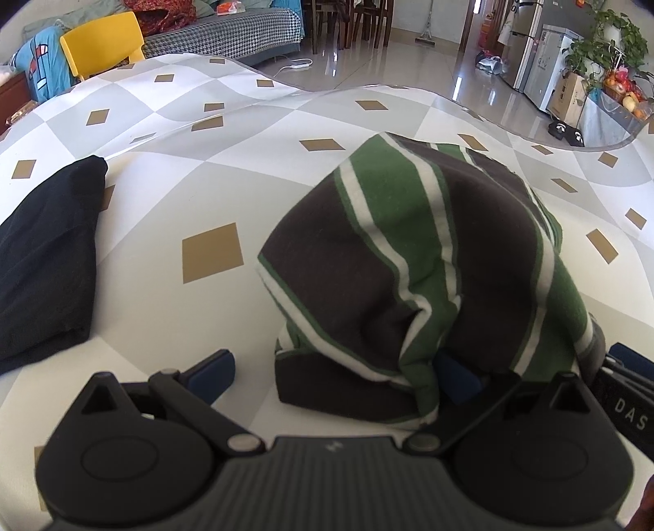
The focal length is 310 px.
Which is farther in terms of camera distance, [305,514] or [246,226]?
[246,226]

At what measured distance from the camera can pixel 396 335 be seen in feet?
0.38

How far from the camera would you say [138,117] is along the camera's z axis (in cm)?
44.7

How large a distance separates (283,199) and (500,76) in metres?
3.42

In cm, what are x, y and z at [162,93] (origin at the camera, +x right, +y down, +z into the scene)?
(-36.7, -40.3, 48.4)

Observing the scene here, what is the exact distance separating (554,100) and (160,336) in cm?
241.8

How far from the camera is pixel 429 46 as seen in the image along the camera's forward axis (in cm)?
289.8

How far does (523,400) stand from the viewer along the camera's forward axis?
0.08 meters

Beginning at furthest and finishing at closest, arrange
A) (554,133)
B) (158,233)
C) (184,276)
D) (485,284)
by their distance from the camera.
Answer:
(554,133) > (158,233) > (184,276) > (485,284)

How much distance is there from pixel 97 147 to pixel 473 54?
4342mm

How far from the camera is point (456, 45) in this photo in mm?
3134

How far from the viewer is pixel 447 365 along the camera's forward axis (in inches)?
4.62

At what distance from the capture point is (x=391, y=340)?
11.7cm

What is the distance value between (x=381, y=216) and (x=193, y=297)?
13.3 cm

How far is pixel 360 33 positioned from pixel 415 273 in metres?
3.23

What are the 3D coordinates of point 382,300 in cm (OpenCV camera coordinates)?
(1.8, 0.7, 11.2)

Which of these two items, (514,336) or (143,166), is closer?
(514,336)

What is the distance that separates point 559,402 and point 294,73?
69.55 inches

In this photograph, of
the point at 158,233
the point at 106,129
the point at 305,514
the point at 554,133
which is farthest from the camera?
the point at 554,133

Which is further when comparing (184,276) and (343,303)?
(184,276)

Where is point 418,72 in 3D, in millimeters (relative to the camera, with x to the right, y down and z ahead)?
(614, -1501, 1754)

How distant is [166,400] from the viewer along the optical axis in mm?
73

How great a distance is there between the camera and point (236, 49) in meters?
1.08
